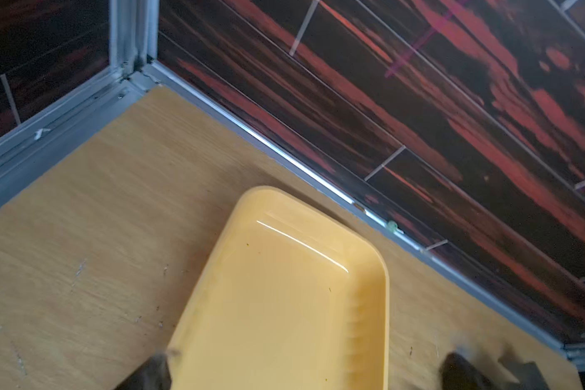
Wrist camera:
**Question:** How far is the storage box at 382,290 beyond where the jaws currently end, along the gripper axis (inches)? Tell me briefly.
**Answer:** Close to 10.0 inches.

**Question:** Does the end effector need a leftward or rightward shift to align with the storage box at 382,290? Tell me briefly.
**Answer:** Right, judging by the image.

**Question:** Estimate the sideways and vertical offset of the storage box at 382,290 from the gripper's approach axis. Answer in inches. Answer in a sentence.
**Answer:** It's 4.9 inches to the right and 7.8 inches down in the gripper's frame.

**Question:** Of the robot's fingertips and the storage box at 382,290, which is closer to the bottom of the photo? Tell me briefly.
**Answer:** The robot's fingertips are nearer the bottom of the photo than the storage box at 382,290.

